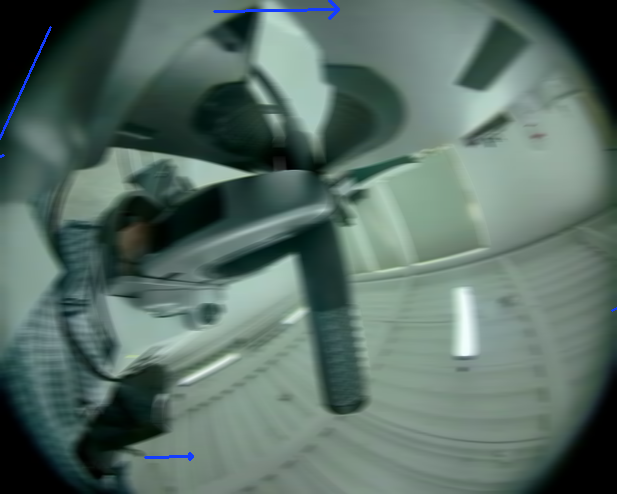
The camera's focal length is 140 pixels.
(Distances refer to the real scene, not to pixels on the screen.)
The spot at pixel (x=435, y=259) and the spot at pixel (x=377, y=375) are 9 feet apart.
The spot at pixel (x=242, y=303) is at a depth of 12 feet.
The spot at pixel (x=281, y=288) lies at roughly 14 feet from the camera.
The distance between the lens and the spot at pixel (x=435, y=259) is 8 feet.
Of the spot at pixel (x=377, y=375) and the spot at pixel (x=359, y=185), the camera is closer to the spot at pixel (x=377, y=375).
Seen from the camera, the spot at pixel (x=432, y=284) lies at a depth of 8 feet.
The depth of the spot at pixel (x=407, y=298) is 8 feet.
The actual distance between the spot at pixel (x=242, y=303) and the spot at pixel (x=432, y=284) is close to 15 feet.
